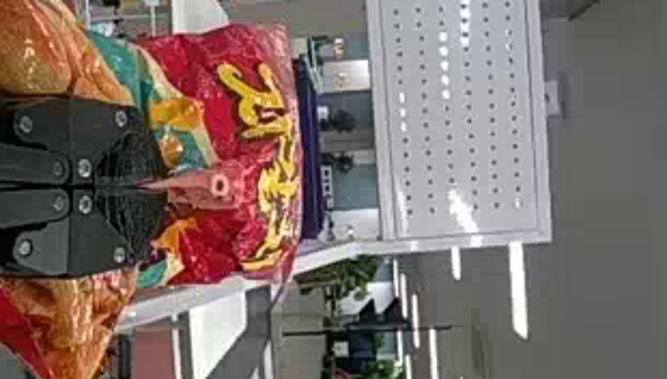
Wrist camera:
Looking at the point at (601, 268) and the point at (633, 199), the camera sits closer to the point at (633, 199).
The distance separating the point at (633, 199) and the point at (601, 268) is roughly 1.8 feet.
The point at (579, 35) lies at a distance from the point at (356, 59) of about 20.6 feet.
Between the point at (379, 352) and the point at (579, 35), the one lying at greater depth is the point at (379, 352).
